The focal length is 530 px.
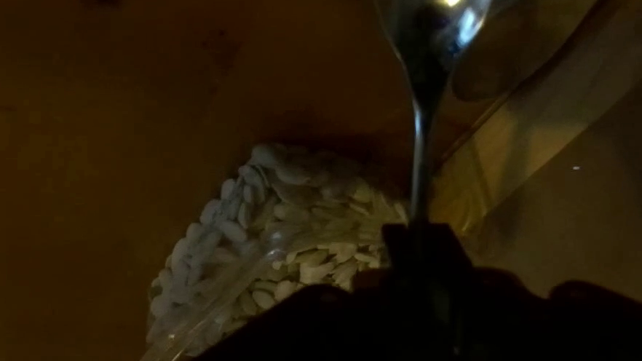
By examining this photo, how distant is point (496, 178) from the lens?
0.924 feet

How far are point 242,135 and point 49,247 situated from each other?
112 millimetres

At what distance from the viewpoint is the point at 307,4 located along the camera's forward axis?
201 millimetres

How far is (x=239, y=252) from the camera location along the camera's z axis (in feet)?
0.823

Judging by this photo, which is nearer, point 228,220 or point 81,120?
point 81,120

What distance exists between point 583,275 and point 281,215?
0.140m

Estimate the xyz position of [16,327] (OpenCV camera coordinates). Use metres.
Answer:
(-0.177, 0.086, 0.310)

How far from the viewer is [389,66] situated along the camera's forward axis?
0.795 ft

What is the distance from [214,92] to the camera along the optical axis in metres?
0.221

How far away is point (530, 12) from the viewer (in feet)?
0.725

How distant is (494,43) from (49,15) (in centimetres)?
17.1

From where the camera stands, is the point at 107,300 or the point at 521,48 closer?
the point at 521,48

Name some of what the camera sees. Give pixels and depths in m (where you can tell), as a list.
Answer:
- silver spoon (432, 67): 0.146 m
- clear container (200, 319)

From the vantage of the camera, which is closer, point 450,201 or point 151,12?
point 151,12

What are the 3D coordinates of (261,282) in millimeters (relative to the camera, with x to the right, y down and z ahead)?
(-35, 59, 311)

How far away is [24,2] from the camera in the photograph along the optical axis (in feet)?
0.540

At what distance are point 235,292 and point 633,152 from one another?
7.18 inches

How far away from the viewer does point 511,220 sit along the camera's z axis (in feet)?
0.895
